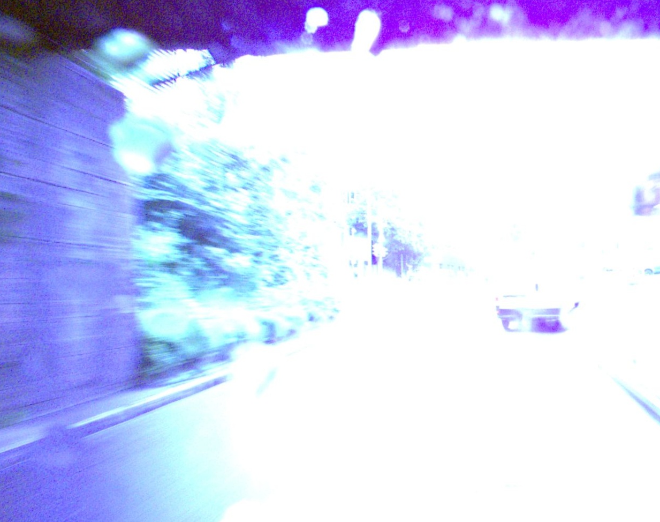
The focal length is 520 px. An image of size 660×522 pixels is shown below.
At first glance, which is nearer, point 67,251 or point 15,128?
point 15,128

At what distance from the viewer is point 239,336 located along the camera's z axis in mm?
10481

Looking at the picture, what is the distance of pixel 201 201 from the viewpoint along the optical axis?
12.1 m

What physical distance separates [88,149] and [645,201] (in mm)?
7908

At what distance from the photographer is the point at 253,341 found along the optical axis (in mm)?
10968

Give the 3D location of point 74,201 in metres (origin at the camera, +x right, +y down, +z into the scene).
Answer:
(-2.83, -0.67, 7.39)

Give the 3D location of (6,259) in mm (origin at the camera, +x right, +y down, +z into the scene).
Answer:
(-3065, 12, 6440)

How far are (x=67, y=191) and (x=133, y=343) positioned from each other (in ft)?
6.76

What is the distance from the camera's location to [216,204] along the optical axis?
12.4m

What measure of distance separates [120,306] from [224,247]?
6.60 metres

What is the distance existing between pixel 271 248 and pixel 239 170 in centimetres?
245

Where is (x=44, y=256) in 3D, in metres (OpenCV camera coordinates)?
(-2.94, -0.02, 6.92)

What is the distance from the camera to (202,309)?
10.1m

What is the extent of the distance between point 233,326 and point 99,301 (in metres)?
3.00

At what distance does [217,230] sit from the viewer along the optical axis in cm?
1243

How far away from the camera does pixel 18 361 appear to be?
646 cm

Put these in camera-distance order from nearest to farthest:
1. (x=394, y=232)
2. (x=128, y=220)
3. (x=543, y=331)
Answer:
(x=128, y=220) → (x=543, y=331) → (x=394, y=232)

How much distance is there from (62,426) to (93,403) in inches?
43.0

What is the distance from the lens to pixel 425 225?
7010 cm

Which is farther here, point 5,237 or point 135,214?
point 135,214

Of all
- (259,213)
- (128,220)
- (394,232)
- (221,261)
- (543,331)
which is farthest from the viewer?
(394,232)

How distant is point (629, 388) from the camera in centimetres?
597

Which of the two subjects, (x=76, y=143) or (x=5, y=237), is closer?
(x=5, y=237)
